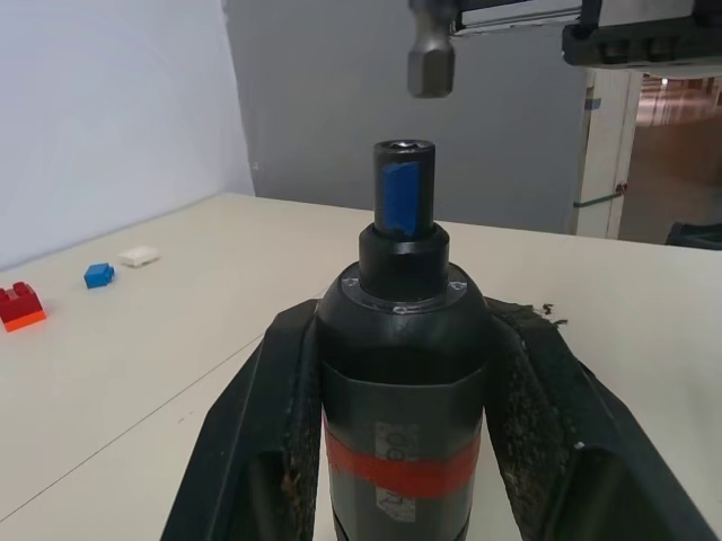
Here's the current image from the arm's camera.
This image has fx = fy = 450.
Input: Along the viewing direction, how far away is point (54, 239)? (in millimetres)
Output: 598
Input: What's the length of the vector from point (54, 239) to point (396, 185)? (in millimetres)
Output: 678
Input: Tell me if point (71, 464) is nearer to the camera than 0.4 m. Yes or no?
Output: Yes
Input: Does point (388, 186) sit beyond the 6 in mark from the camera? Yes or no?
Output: No
